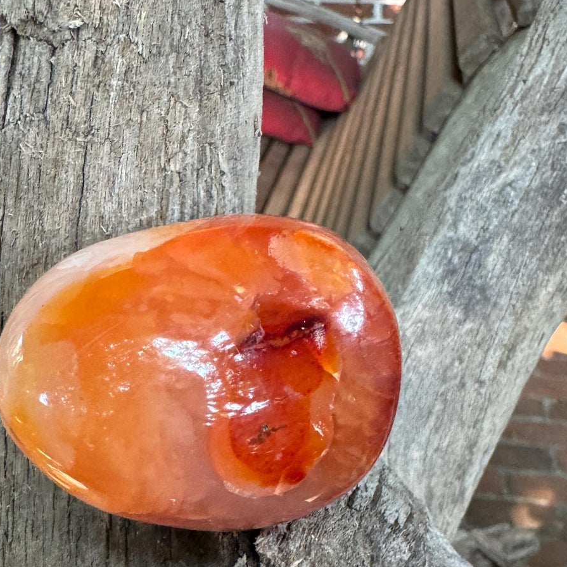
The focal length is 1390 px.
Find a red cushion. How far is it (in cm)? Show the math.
Position in the image: (308, 65)
Edge pixels: (265, 30), (353, 99)
Span in the image = √((353 − 265)² + (99 − 30)²) = 112 px
Actual span ≈ 18.7 cm
Distance = focal length × actual span ÷ span in the image = 1390 × 18.7 ÷ 112 = 232.1 cm
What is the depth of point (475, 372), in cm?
121.2
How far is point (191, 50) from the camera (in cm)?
100.8
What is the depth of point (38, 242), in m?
1.017
